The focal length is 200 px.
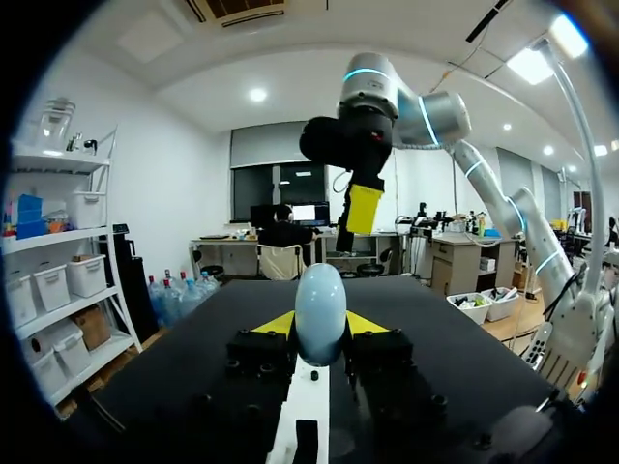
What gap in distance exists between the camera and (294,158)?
2.95 meters

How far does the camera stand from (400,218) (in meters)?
2.32

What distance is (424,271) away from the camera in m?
2.06

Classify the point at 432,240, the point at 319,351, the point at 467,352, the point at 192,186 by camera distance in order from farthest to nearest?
1. the point at 192,186
2. the point at 432,240
3. the point at 467,352
4. the point at 319,351

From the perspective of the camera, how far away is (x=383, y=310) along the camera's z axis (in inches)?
17.78

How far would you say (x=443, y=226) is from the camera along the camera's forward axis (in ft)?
5.99

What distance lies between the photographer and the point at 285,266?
71.55 inches

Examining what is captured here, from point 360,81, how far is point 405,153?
298.8cm

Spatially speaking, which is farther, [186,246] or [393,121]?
[186,246]

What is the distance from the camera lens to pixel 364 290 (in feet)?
1.95

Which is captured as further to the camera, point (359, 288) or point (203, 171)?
point (203, 171)

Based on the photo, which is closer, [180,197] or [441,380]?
[441,380]

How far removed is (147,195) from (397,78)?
7.669ft

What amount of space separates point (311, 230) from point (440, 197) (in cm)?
206.5

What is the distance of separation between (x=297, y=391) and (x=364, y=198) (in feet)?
0.81

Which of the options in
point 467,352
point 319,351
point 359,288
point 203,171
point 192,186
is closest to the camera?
point 319,351

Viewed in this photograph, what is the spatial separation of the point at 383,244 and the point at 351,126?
2543 mm

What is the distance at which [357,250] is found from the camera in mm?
2808

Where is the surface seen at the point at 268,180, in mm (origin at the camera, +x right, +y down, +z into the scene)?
(-807, -887, 3094)

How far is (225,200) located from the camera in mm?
3020

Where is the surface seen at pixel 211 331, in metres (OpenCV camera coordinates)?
(-0.227, 0.200, 0.352)

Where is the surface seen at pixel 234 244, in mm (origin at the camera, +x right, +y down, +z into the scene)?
(-1016, 97, 2304)

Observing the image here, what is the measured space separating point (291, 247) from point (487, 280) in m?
2.06
